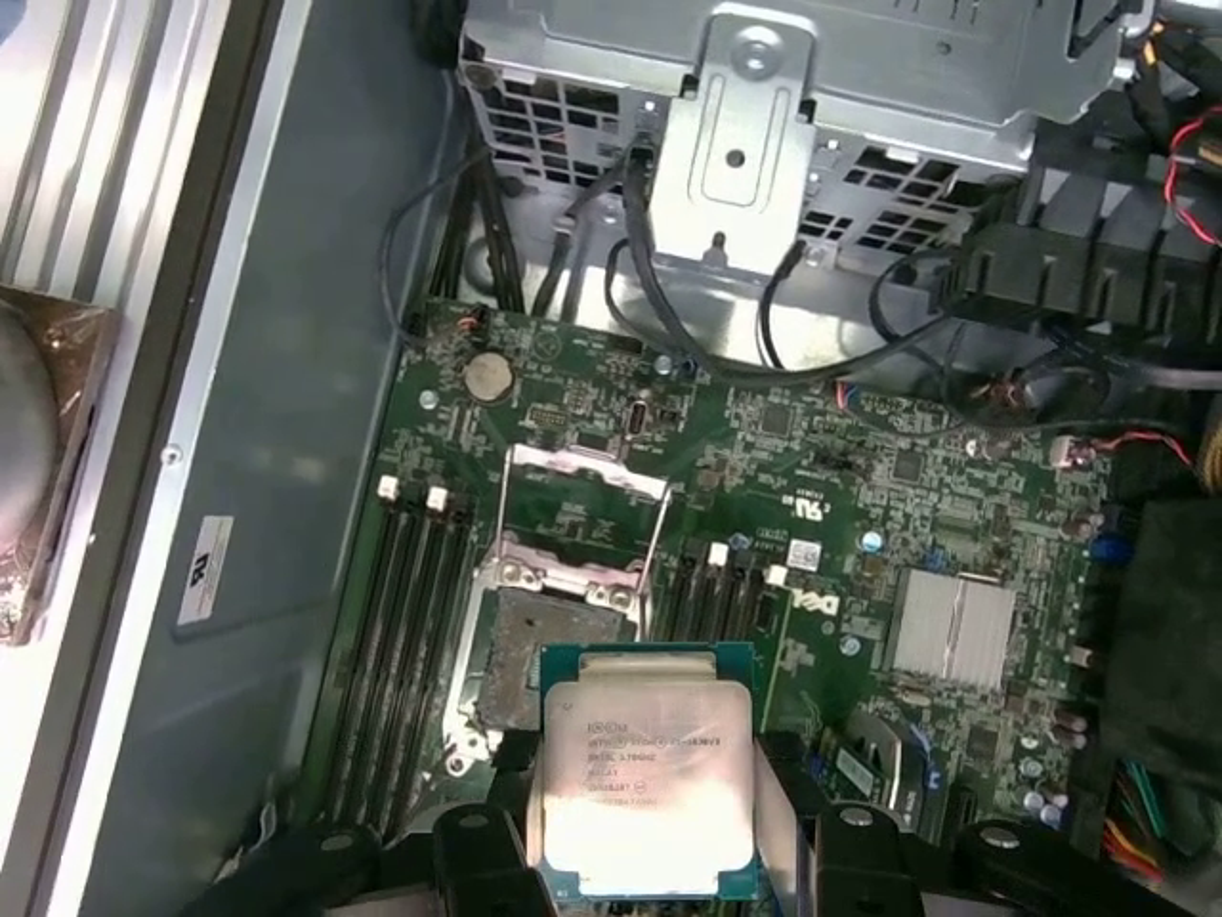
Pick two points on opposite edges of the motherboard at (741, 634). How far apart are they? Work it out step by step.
True span ≈ 30.3 cm
Edges: (351, 554), (1064, 701)
Span in pixels = √((1064 − 351)² + (701 − 554)²) = 728 px
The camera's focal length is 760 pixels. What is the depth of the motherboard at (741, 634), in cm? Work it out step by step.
Distance = focal length × true span ÷ span in pixels = 760 × 30.3 ÷ 728 = 31.6 cm
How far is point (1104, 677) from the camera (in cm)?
30.3
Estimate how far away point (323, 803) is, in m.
0.309
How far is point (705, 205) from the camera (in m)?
0.244
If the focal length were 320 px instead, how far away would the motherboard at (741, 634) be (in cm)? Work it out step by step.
Distance = focal length × true span ÷ span in pixels = 320 × 30.3 ÷ 728 = 13.3 cm
